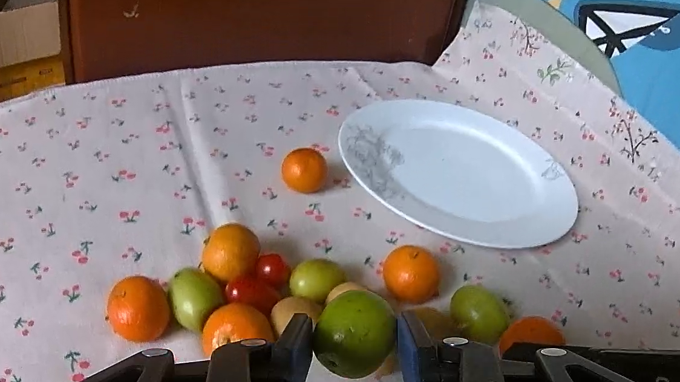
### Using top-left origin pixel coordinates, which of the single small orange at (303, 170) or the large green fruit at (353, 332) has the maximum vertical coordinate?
The large green fruit

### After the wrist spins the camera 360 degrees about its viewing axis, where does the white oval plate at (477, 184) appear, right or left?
Right

